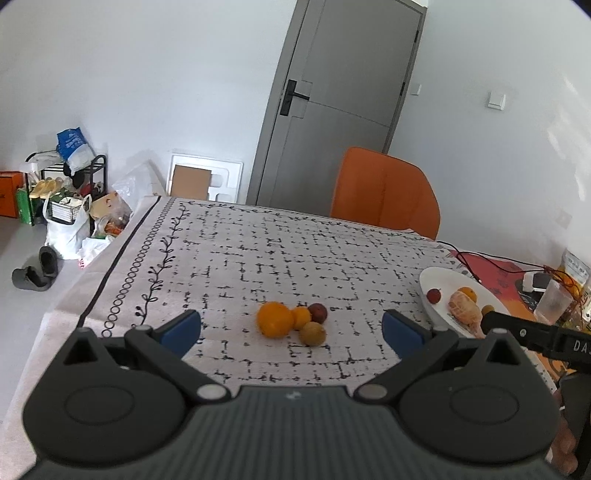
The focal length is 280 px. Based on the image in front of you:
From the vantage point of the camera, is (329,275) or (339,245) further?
(339,245)

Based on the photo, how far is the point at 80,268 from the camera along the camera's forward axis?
3.954ft

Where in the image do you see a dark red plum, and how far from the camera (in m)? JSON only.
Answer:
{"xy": [318, 313], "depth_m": 0.305}

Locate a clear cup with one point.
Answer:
[552,305]

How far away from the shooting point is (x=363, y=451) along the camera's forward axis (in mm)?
40

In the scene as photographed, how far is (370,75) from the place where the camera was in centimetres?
152.3

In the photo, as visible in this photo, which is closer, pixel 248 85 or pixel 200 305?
pixel 200 305

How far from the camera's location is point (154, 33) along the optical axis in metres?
1.131

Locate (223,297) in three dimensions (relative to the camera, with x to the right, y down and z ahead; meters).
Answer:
(-0.079, 0.058, 0.304)

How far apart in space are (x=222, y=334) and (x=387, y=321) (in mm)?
187

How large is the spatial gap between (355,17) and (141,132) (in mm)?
1579

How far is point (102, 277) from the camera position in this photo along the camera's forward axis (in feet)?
0.897

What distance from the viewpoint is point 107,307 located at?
237 mm

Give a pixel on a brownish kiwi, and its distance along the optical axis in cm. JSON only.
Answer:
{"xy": [312, 333], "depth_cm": 27.4}

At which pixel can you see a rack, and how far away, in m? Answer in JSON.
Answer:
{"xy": [99, 162], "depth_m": 1.419}

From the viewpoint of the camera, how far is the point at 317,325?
0.918ft

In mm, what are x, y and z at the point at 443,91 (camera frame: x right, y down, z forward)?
(886, -911, 1240)

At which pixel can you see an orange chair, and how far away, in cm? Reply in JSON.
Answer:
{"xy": [384, 198], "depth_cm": 93.4}

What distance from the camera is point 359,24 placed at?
1.315 meters

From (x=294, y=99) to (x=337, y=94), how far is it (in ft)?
0.928

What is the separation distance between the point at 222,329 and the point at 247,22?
5.711ft

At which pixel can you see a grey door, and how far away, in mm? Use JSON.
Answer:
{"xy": [332, 103], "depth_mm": 1591}

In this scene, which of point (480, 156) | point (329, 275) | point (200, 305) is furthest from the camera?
point (480, 156)
